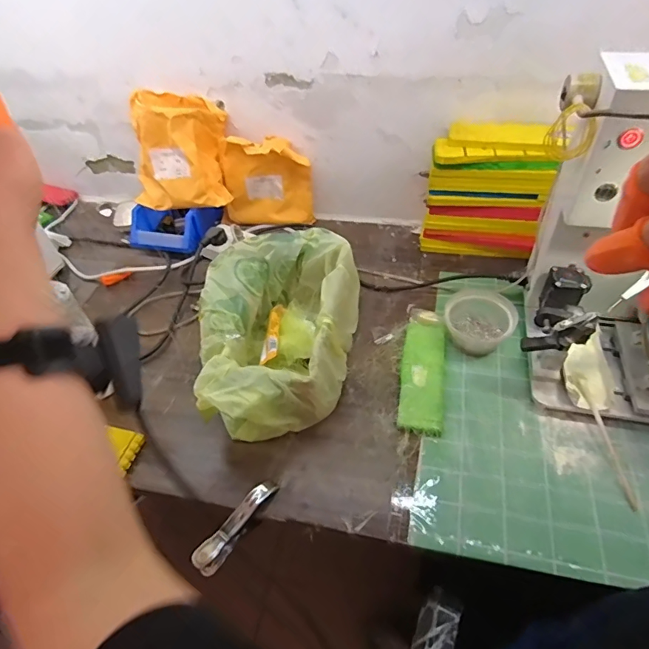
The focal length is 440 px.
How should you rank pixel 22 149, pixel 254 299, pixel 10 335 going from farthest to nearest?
1. pixel 254 299
2. pixel 22 149
3. pixel 10 335

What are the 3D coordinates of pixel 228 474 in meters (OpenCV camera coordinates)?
(-0.118, 0.185, 0.545)

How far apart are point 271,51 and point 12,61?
49.4 centimetres

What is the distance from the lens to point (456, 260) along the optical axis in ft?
2.565

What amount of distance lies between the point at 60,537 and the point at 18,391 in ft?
0.288

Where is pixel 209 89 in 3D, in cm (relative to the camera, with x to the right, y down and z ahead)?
(-20.0, -40.9, 76.8)

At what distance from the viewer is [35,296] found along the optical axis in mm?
299

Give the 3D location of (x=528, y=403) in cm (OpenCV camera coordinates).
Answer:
(26.8, 10.3, 58.0)

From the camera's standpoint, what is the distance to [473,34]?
624mm

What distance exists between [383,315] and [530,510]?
34.1 centimetres

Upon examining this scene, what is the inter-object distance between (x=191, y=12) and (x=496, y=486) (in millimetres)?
806

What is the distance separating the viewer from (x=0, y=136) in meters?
0.327

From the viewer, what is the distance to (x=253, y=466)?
1.800 ft

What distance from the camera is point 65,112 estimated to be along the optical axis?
868 mm

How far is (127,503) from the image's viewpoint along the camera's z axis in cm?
27.6

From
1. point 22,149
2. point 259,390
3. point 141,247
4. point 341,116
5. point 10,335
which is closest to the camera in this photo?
point 10,335

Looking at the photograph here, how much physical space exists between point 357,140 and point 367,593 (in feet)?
2.997

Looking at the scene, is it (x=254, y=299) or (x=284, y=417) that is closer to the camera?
(x=284, y=417)

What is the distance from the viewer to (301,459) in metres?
0.549

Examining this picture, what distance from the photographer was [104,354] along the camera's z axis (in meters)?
0.323

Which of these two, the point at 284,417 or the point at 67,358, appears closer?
the point at 67,358

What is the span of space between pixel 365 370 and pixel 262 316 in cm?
17.4

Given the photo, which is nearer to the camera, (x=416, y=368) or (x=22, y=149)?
(x=22, y=149)
